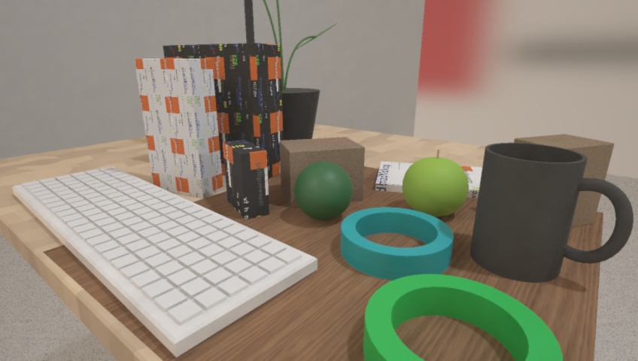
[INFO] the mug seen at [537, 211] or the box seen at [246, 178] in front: The mug
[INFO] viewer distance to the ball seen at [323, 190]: 38 cm
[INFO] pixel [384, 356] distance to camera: 19 cm
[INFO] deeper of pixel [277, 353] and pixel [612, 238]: Pixel [612, 238]
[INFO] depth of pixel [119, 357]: 25 cm
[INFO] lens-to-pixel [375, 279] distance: 30 cm
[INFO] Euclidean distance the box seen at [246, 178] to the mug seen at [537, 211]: 28 cm
